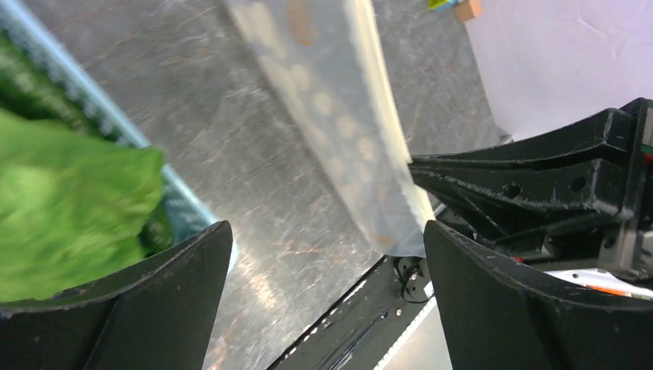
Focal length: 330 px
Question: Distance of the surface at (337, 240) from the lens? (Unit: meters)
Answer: About 0.419 meters from the camera.

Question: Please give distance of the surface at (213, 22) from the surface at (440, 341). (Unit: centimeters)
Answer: Roughly 55.0 centimeters.

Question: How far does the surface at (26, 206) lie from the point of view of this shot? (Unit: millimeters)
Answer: Depth: 144 millimeters.

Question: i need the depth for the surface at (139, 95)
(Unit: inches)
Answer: Around 11.5 inches.

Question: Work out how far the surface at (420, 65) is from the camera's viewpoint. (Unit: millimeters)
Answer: About 515 millimeters.

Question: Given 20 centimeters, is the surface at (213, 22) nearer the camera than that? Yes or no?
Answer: no

